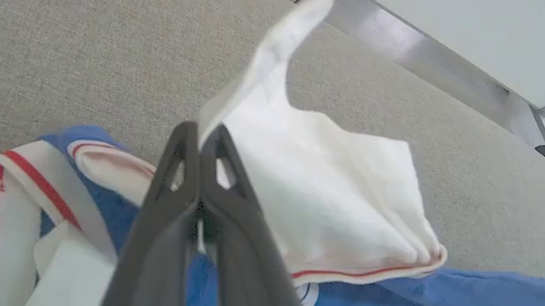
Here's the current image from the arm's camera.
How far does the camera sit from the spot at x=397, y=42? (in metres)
Around 1.424 m.

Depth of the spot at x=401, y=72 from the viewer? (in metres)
Estimated at 0.511 m.

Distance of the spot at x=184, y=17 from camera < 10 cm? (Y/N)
N

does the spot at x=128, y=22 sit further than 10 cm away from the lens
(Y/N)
Y

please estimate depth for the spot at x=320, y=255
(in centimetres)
Close to 16.7 cm.

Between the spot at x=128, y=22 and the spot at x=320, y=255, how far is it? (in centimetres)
That's roughly 18.7 cm.

